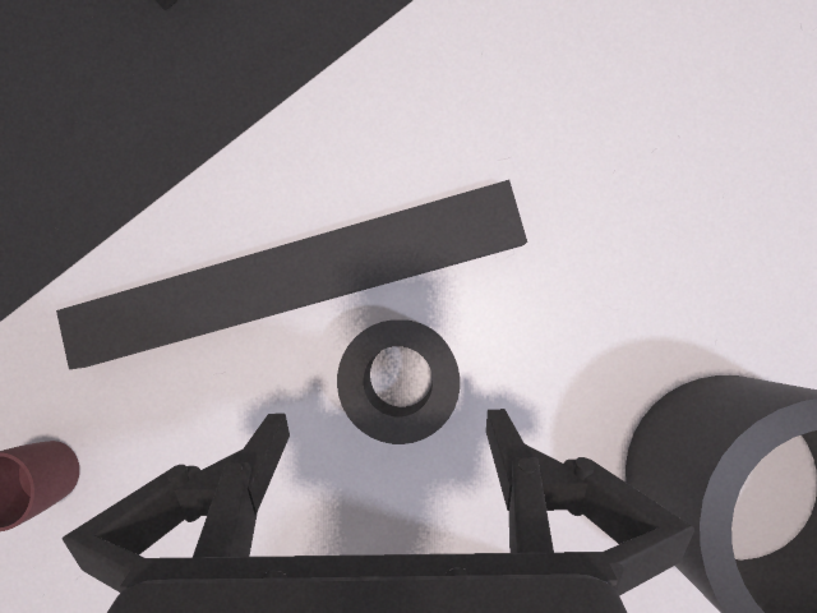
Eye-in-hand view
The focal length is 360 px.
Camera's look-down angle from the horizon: 86 deg
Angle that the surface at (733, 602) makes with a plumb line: 90 deg
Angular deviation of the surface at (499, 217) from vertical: 90 deg
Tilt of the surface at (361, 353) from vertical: 90 deg
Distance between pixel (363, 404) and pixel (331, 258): 72 mm
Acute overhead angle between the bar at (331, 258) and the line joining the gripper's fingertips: 14 deg
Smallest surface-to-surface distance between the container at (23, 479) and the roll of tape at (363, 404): 150 mm
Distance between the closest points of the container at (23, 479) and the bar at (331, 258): 40 mm
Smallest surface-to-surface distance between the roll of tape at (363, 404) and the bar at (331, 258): 19 mm
